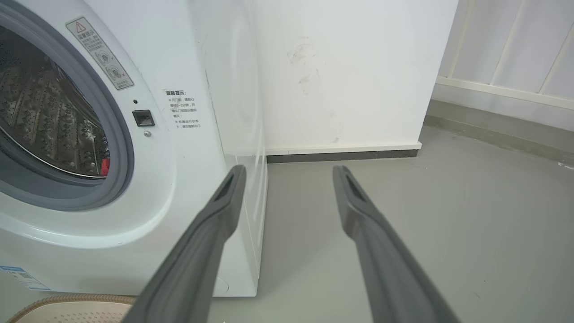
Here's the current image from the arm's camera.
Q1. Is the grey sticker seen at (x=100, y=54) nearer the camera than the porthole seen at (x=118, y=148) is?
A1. yes

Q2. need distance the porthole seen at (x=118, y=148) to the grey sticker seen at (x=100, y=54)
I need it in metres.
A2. 0.127 m

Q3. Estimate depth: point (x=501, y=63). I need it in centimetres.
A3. 108.6 cm

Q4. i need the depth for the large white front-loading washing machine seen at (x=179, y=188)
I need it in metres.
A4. 0.328 m

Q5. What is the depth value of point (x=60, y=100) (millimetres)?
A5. 613 mm

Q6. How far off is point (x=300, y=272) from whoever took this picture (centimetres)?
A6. 59.9 cm

